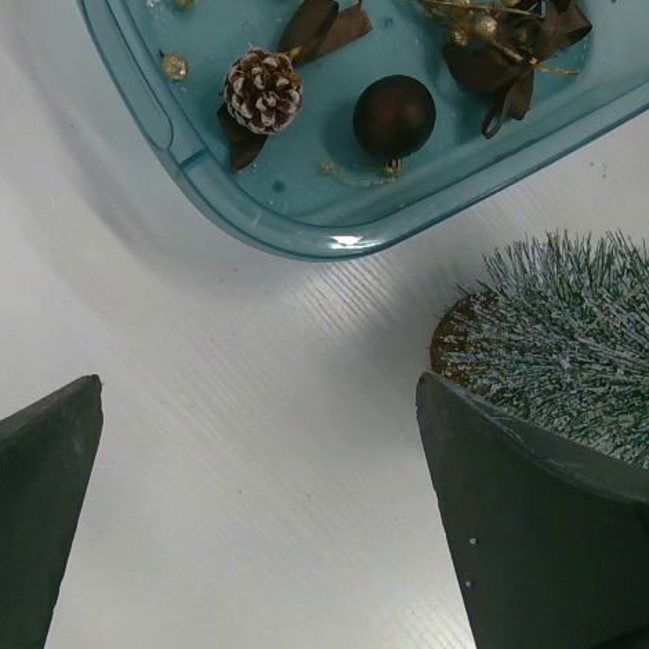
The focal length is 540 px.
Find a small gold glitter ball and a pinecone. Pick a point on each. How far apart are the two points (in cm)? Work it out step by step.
Small gold glitter ball: pixel (174, 61), depth ~ 31.2 cm
Pinecone: pixel (264, 86), depth ~ 29.3 cm
Gap in the image plane ~ 5.7 cm
Depth gap = 31.2 - 29.3 = 1.9 cm
Distance = sqrt(gap in the image plane**2 + depth gap**2) = sqrt(5.7**2 + 1.9**2) = 6.0 cm
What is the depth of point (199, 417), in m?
0.311
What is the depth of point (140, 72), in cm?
23.7
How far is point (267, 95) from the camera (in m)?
0.292
